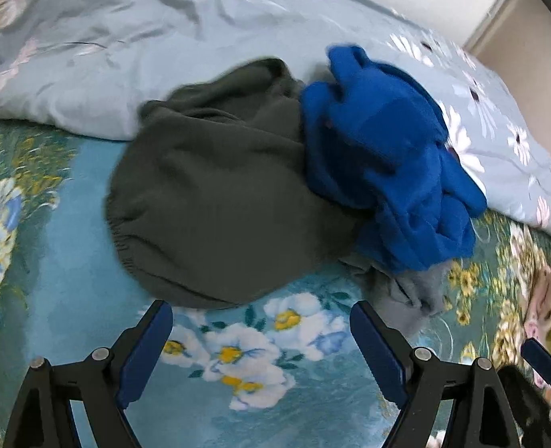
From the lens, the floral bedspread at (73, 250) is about 24.8 cm away.
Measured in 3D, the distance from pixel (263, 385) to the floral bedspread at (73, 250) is 30.0 cm.
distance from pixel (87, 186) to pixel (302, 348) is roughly 36.6 cm
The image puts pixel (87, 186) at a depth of 27.9 cm.
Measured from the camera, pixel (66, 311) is 22.1 cm away.
